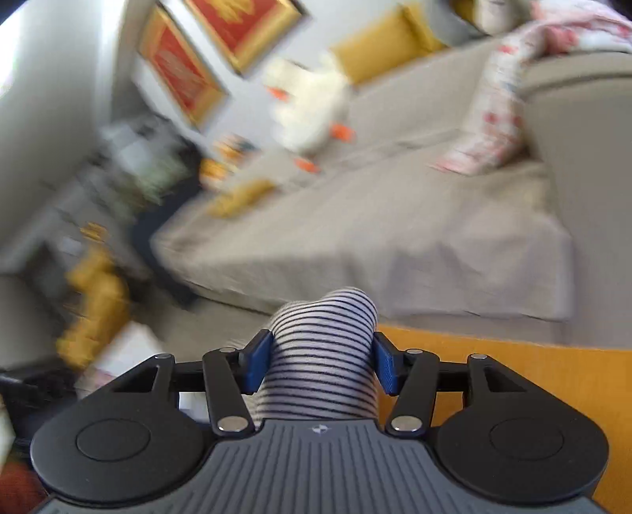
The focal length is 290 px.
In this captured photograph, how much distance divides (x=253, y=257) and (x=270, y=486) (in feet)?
3.186

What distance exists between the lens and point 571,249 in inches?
12.15

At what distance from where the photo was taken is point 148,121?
2395mm

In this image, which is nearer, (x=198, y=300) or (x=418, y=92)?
(x=418, y=92)

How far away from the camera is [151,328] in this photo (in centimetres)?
248.8

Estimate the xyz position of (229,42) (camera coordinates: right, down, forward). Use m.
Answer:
(-0.548, -1.365, 1.330)

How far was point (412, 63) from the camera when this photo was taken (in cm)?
86.4

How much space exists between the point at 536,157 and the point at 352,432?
0.587m

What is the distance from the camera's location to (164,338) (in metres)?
2.091

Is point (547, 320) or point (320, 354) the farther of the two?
point (547, 320)

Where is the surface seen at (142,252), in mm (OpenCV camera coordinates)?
(-1406, -120, 2021)

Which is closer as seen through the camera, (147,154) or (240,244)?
(240,244)

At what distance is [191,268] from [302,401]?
169.1cm

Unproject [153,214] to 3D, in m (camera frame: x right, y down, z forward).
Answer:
(-1.346, -0.424, 2.071)

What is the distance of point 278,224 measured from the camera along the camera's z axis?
1.062m

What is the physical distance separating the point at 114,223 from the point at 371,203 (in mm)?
2802

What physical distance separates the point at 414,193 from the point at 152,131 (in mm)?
2824

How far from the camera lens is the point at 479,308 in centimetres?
47.5

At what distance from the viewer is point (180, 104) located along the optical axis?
205.8 centimetres

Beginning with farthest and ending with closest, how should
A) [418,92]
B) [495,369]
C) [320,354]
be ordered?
[418,92]
[320,354]
[495,369]

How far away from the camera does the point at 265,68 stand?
137.4 cm

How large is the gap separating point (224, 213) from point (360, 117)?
0.984 meters

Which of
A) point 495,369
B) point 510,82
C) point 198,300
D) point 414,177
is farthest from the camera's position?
point 198,300
